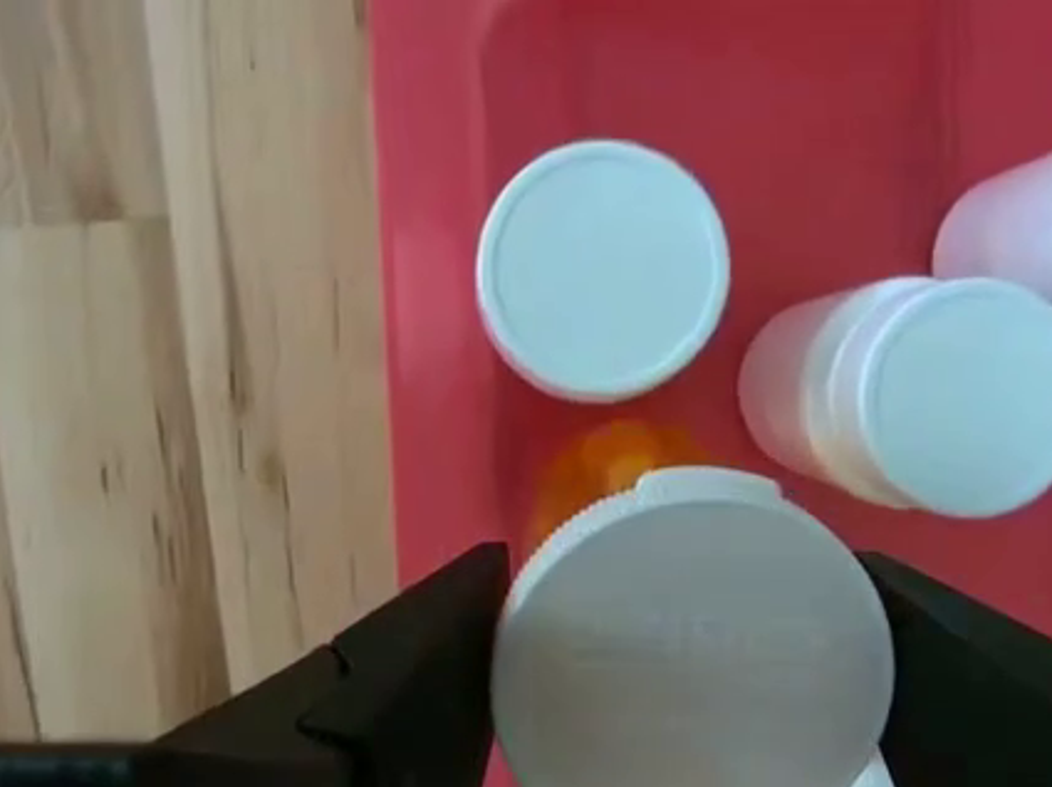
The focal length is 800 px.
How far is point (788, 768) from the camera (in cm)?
8.8
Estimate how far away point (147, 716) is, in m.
0.187
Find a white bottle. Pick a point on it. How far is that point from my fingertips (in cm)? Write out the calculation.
Where the fingertips would meet: at (691, 593), depth ≈ 11.0 cm
White bottle: at (917, 374), depth ≈ 11.8 cm
Ahead = object depth − fingertip depth = 11.8 − 11.0 = 0.8 cm
Right of the fingertips ≈ 3.4 cm
Down from the fingertips ≈ -3.1 cm
Straight-line distance = √(ahead² + right² + down²) = √(0.8² + 3.4² + (-3.1)²) = 4.7 cm
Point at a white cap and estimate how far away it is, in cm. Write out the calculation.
Position in the image: (602, 238)
Edge pixels: (603, 142), (603, 402)
Size in pixels = 402 − 142 = 260 px
Actual size ≈ 3.6 cm
Depth = focal length × actual size ÷ size in pixels = 800 × 3.6 ÷ 260 = 11.1 cm
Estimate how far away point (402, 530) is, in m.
0.186
